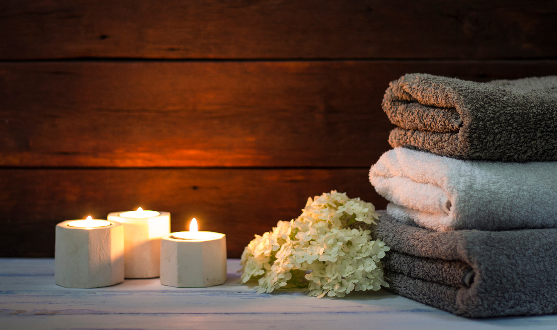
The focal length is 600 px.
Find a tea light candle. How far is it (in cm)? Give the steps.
Location: (88, 253)
Endpoints: (54, 273), (123, 234)
Size in pixels = sqrt((123 - 54)^2 + (273 - 234)^2) = 79 px
Physical size ≈ 6.9 cm
Distance = focal length * physical size / size in pixels = 600 * 6.9 / 79 = 52.4 cm
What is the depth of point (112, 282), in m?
0.53
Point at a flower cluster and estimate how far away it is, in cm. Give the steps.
Location: (319, 250)
Endpoints: (242, 266), (381, 241)
Size in pixels = sqrt((381 - 242)^2 + (266 - 241)^2) = 141 px
Physical size ≈ 12.0 cm
Distance = focal length * physical size / size in pixels = 600 * 12.0 / 141 = 51.1 cm
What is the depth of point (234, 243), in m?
0.65
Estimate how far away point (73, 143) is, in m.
0.64
